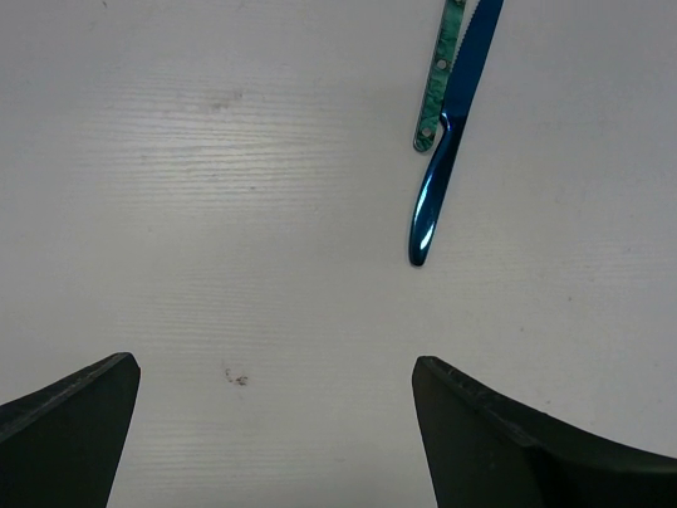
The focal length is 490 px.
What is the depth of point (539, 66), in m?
0.329
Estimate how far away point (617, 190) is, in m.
0.332
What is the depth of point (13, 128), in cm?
32.4
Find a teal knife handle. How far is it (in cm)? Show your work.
Location: (437, 176)
Endpoints: (413, 263), (453, 117)
Size in pixels = sqrt((453 - 413)^2 + (263 - 117)^2) = 151 px
Actual size: about 10.1 cm
Depth = focal length * actual size / size in pixels = 490 * 10.1 / 151 = 32.8 cm
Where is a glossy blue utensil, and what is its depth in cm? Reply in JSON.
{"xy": [462, 84], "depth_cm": 32.5}
